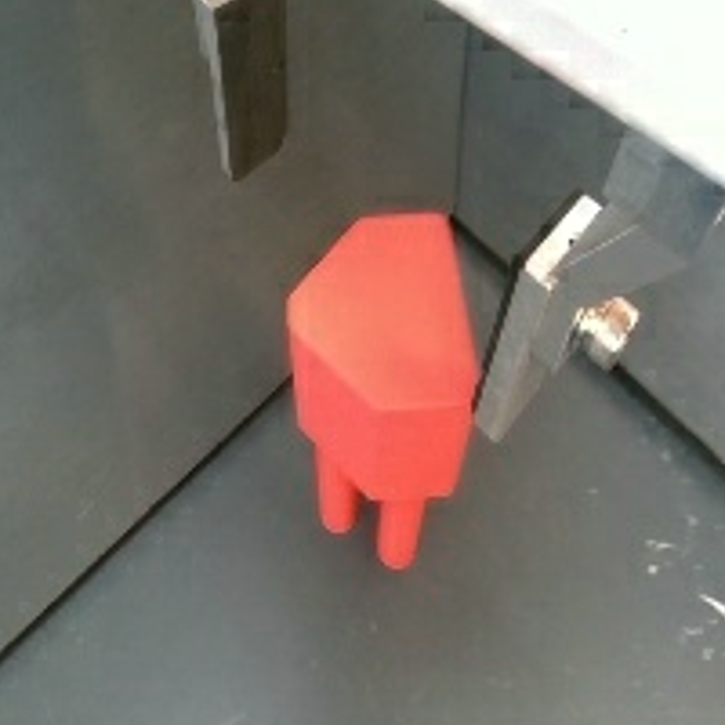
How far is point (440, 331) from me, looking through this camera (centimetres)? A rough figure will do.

16 centimetres

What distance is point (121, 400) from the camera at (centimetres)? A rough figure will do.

22 centimetres

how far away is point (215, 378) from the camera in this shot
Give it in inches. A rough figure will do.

9 inches

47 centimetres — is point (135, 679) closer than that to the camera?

yes

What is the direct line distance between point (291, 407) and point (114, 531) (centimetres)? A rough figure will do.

9 centimetres

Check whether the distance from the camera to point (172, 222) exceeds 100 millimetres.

yes

